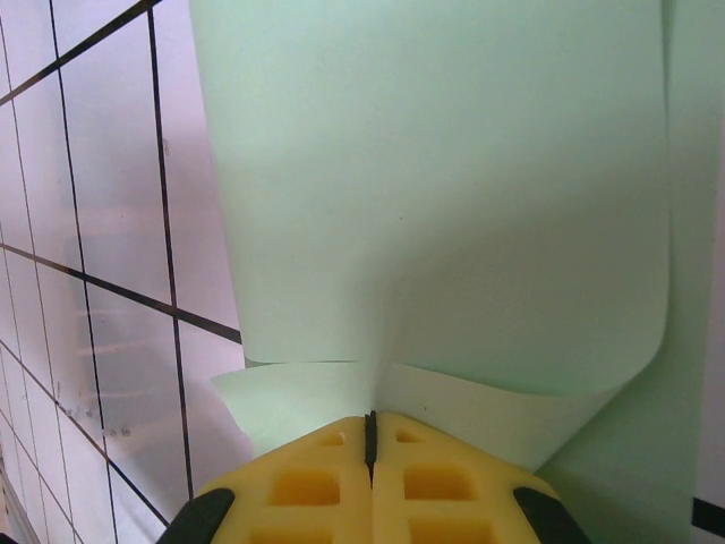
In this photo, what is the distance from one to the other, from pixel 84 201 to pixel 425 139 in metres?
0.190

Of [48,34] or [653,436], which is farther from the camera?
[48,34]

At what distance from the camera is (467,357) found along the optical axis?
0.079 metres

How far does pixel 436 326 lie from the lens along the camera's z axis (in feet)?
0.272

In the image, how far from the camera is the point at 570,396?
0.067 m

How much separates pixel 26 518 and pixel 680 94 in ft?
2.145

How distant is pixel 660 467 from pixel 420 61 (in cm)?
7.2

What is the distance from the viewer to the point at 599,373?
6.4 cm

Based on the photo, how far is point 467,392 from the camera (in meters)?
0.080

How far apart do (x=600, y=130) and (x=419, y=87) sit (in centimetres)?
3.1

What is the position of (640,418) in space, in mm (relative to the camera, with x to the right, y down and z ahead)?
(39, 20, 61)

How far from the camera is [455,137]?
0.074 metres

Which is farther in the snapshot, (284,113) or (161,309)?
(161,309)

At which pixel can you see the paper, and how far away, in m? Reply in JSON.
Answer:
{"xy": [453, 170], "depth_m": 0.076}

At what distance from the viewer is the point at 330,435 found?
0.081 meters

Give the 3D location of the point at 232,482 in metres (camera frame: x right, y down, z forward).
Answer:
(-0.019, 0.030, 0.066)

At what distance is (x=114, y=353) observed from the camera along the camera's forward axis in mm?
208

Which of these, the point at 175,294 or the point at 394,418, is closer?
the point at 394,418
